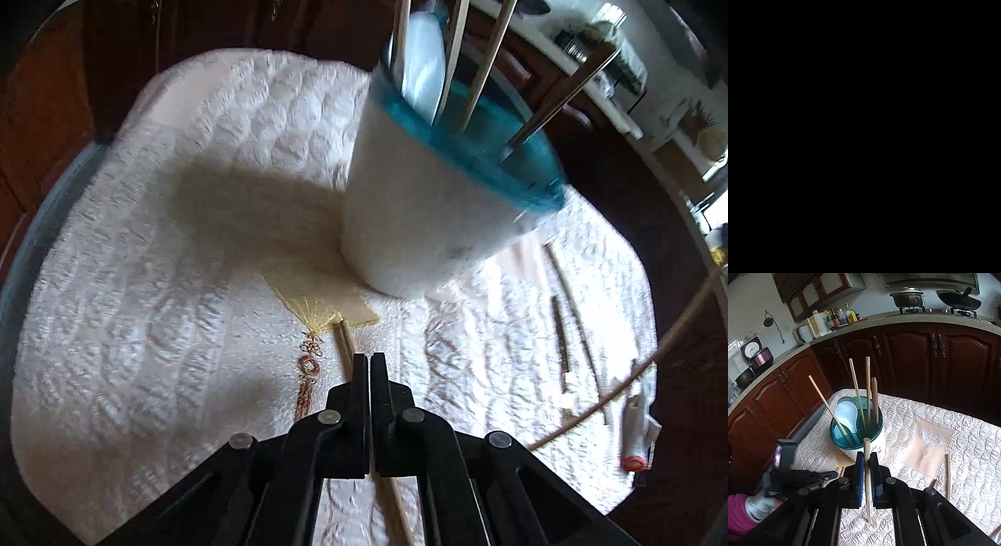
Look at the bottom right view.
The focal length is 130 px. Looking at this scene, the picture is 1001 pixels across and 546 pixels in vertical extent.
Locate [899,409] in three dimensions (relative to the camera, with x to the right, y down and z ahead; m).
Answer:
(0.102, 0.000, 0.372)

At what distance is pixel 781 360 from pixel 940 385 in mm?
1350

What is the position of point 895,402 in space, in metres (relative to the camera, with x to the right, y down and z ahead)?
(0.094, -0.022, 0.387)

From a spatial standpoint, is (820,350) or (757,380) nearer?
(757,380)

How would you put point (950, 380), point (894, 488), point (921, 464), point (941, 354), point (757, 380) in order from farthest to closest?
point (757, 380), point (950, 380), point (941, 354), point (921, 464), point (894, 488)

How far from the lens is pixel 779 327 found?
1204mm

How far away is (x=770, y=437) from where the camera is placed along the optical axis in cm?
100.5

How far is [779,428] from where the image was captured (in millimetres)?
1083

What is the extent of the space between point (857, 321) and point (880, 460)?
1.269 m

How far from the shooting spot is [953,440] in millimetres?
264

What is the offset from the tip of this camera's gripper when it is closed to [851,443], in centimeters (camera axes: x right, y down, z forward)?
(-3.2, 3.2, 16.9)

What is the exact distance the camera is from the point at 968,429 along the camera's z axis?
0.246 meters

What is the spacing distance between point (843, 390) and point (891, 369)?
1.790ft

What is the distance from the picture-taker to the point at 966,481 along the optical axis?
193mm

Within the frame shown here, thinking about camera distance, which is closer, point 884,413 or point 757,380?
point 884,413

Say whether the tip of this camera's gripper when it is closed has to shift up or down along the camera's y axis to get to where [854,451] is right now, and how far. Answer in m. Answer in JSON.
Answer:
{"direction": "down", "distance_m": 0.034}

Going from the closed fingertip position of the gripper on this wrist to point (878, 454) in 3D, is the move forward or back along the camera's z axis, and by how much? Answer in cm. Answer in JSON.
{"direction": "forward", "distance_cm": 15.8}

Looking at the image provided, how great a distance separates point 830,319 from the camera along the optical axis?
114.0cm

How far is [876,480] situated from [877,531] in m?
0.230

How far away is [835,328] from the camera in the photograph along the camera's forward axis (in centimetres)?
118.4

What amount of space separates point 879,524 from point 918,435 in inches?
9.66

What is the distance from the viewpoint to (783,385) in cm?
105.3

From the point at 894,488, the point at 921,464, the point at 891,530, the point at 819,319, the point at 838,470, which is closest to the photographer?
the point at 894,488

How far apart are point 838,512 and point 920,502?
0.159 feet

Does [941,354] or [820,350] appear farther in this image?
[820,350]

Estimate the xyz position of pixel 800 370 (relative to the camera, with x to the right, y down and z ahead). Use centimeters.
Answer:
(-65.3, -41.4, 116.8)

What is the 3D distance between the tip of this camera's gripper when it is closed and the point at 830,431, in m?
0.174
